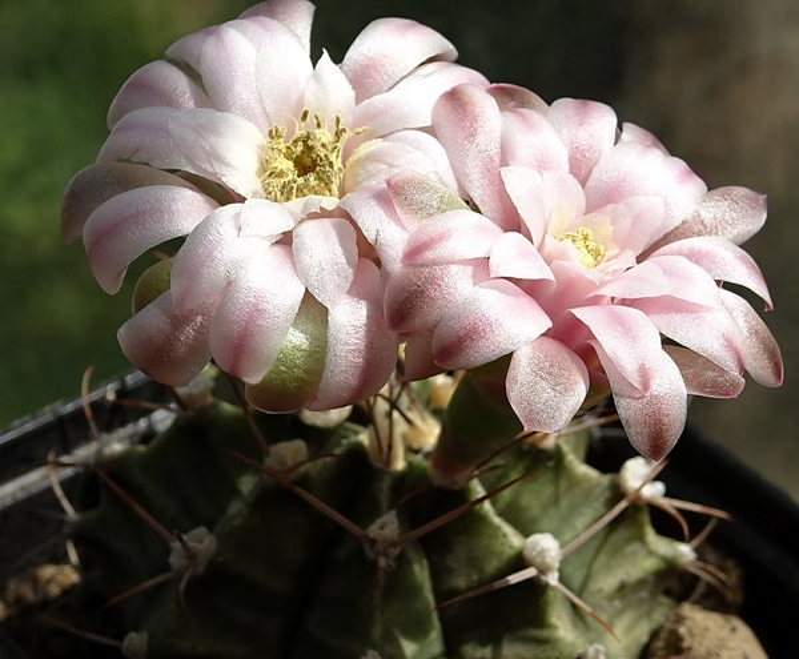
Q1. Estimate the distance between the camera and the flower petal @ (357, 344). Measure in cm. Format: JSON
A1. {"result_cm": 13.7}

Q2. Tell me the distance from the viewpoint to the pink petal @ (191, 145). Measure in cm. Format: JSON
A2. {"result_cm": 14.6}

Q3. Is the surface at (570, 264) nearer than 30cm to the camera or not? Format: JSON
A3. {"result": true}

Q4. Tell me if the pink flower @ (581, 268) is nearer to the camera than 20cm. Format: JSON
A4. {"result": true}

